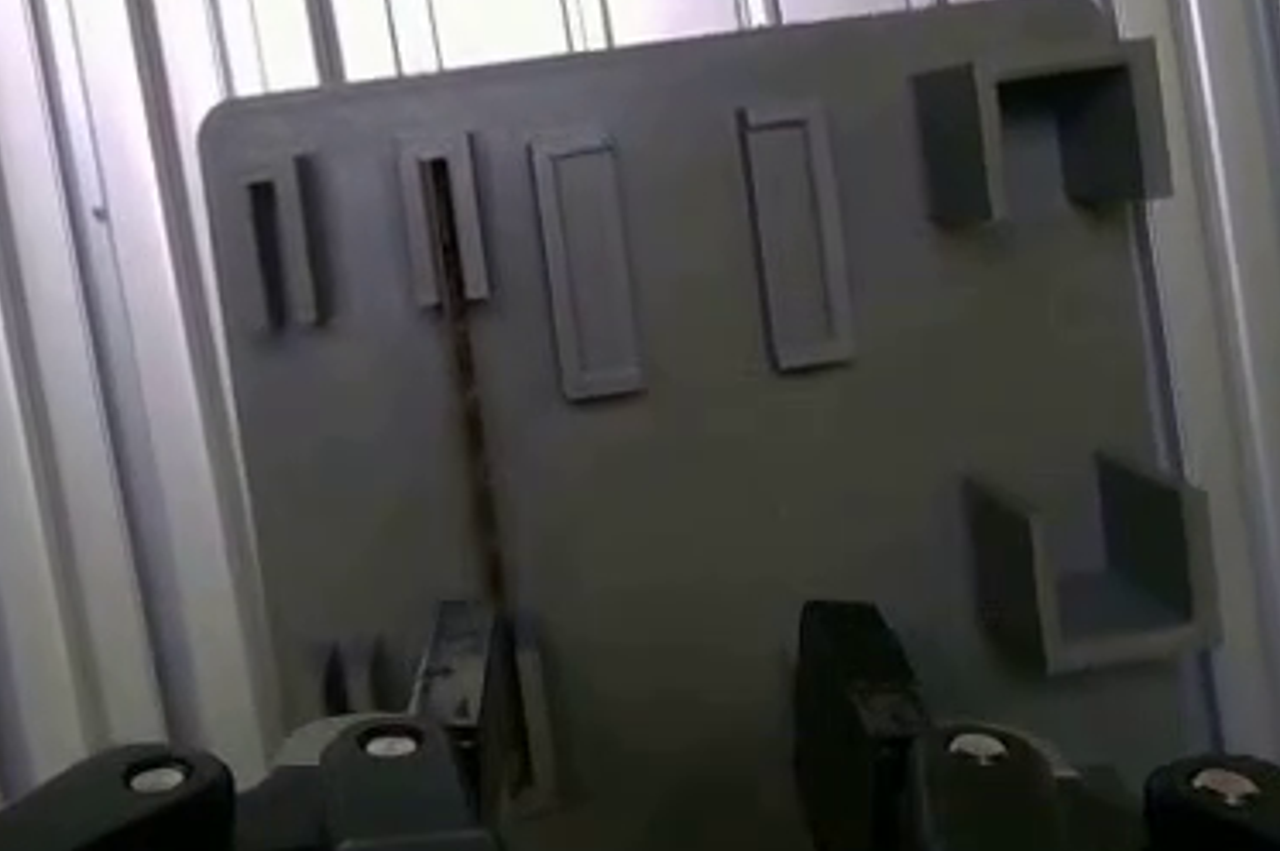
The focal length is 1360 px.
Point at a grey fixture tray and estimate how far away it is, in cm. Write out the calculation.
Location: (801, 283)
Edge pixels: (263, 569), (1158, 451)
Apparent size = sqrt((1158 - 263)^2 + (569 - 451)^2) = 903 px
Physical size: about 20.6 cm
Depth = focal length * physical size / apparent size = 1360 * 20.6 / 903 = 31.0 cm
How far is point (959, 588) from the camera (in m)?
0.310
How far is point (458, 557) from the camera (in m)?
0.303
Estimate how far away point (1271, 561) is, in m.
0.322
